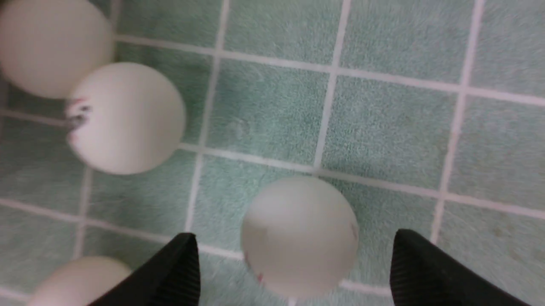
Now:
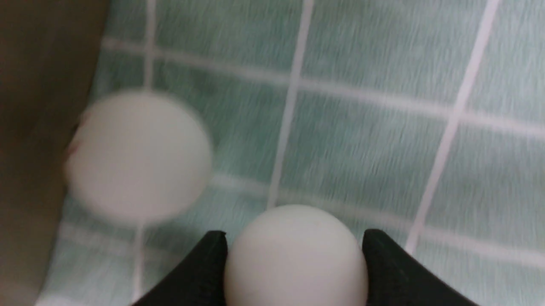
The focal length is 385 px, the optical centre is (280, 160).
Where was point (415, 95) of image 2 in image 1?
[305, 57]
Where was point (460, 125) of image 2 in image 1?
[339, 78]
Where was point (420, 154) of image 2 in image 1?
[313, 103]
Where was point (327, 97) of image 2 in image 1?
[240, 63]
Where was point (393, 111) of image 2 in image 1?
[290, 70]
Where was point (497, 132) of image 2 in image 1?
[366, 81]
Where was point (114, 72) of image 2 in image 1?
hidden
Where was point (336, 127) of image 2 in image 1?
[249, 86]
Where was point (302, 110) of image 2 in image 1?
[222, 74]
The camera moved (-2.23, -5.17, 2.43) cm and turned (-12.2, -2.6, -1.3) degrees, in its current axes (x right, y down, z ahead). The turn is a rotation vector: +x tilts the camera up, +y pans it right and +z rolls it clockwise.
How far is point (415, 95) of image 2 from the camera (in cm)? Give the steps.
Match in image 1: (305, 57)
Lens distortion: small
With the camera's turn undone = (305, 57) rotated by (12.2, 2.6, 1.3) degrees = (329, -37)
Disparity in y = -37 - 95 = -132 px
Pixels from centre = -37 - 160 = -197 px
Depth = (focal length * move down - pixels from centre * move ahead) / disparity = (385 * (-5.17) - (-197) * 2.43) / (-132) = (-1990.45 - (-478.71)) / (-132) = -1511.74 / (-132) = 11.5 cm
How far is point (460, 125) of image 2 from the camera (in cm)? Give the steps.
Match in image 1: (339, 78)
Lens distortion: small
With the camera's turn undone = (339, 78) rotated by (12.2, 2.6, 1.3) degrees = (365, -13)
Disparity in y = -13 - 125 = -138 px
Pixels from centre = -13 - 160 = -173 px
Depth = (focal length * move down - pixels from centre * move ahead) / disparity = (385 * (-5.17) - (-173) * 2.43) / (-138) = (-1990.45 - (-420.39)) / (-138) = -1570.06 / (-138) = 11.4 cm
